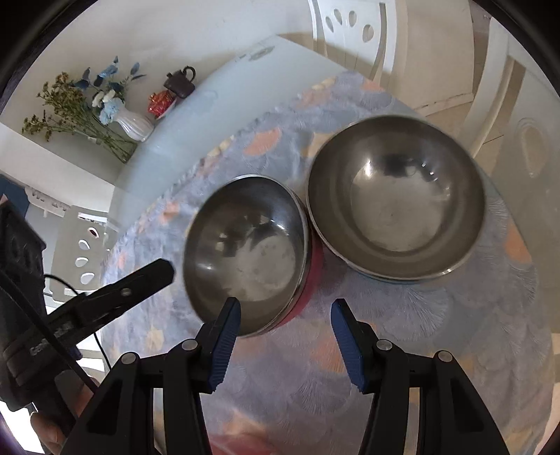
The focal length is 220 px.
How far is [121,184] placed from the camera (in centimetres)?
57.9

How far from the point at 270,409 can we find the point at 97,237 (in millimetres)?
797

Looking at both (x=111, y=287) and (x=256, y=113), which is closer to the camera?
(x=111, y=287)

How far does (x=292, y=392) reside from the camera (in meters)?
0.161

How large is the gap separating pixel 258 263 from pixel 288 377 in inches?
4.21

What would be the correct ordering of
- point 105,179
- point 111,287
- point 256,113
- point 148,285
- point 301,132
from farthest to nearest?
point 105,179
point 256,113
point 301,132
point 148,285
point 111,287

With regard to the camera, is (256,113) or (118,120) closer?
(256,113)

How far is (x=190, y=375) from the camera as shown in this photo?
2.48 inches

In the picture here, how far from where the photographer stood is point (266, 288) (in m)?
0.179

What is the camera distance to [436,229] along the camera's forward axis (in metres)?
0.117

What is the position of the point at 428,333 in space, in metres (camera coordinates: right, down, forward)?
(0.112, 0.065, 0.127)

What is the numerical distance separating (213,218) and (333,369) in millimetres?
165

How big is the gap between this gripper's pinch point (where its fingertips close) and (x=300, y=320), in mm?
58

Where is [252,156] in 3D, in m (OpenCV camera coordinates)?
(-0.040, -0.124, 0.271)

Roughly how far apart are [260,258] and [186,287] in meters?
0.070

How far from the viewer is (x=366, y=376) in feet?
0.211

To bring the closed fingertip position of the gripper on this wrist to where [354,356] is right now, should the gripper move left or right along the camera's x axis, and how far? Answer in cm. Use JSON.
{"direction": "right", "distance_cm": 2.9}

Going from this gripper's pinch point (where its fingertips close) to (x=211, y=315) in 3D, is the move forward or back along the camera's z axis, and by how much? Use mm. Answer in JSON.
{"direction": "forward", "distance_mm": 30}

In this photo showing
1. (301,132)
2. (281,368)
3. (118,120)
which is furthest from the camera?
(118,120)

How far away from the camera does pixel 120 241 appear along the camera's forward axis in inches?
16.65

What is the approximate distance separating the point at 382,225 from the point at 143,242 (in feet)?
1.293

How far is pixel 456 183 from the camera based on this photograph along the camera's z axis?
101mm

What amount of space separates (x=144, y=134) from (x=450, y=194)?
0.845 m

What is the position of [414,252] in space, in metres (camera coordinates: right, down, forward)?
(0.088, 0.003, 0.124)

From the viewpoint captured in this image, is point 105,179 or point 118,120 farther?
point 105,179

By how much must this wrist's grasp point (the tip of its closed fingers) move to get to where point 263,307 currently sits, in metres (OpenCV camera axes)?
(-0.016, 0.011, 0.039)

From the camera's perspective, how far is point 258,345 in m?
0.189
